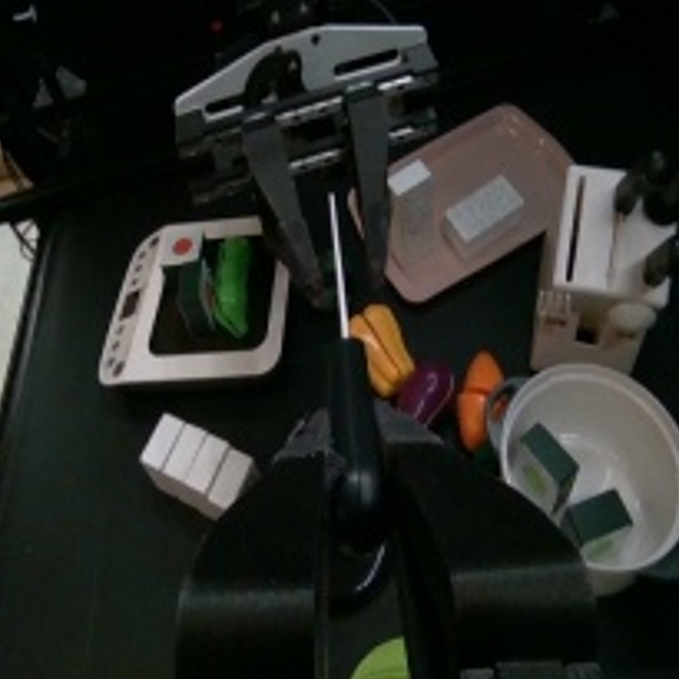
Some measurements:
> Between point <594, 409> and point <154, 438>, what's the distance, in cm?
about 34.7 centimeters
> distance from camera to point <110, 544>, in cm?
about 42.3 centimeters
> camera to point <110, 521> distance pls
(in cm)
about 43.4 centimeters
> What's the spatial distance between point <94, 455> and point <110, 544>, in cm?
about 7.7 centimeters
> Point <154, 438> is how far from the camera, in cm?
about 42.4 centimeters
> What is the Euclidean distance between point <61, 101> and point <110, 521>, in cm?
about 50.3 centimeters
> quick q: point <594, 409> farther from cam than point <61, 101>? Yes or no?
no
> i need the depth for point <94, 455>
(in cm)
about 47.1 centimeters
